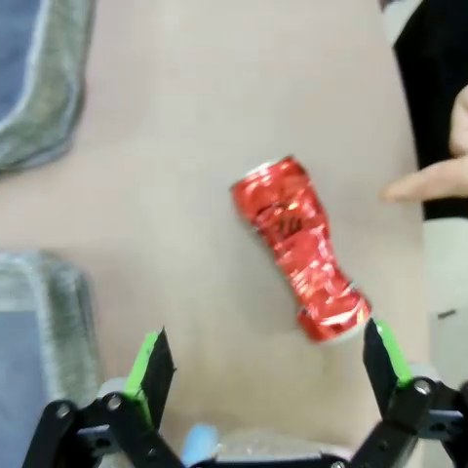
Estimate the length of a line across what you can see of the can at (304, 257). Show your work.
Actual size ≈ 12.0 cm
Opposite edges: (259, 166), (343, 335)
Apparent size = √((343 − 259)² + (335 − 166)²) = 189 px
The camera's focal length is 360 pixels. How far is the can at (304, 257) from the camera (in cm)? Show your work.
Depth = focal length × actual size / apparent size = 360 × 12.0 / 189 = 22.9 cm
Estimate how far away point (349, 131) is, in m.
0.280
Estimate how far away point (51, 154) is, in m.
0.242
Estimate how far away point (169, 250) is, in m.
0.255
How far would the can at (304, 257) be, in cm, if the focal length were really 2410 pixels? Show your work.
Depth = focal length × actual size / apparent size = 2410 × 12.0 / 189 = 153.0 cm
